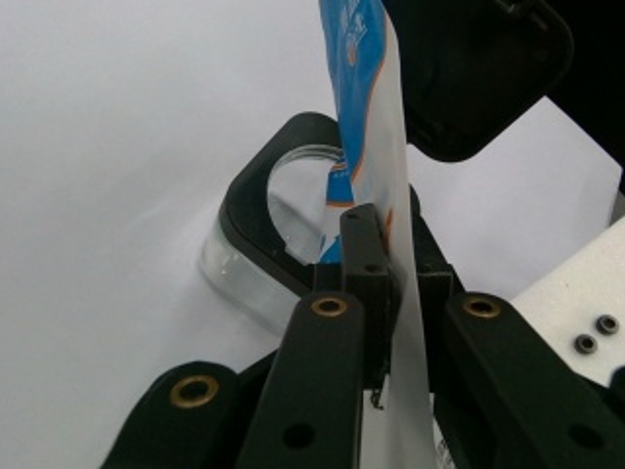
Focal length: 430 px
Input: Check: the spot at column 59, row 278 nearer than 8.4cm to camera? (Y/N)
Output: N
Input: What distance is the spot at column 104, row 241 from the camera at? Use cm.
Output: 21.7cm
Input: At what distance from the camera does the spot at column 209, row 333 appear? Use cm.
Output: 22.0cm
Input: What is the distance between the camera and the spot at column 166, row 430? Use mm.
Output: 53mm
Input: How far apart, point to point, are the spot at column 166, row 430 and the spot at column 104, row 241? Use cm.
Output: 18.6cm
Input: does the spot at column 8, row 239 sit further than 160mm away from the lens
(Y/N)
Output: Y
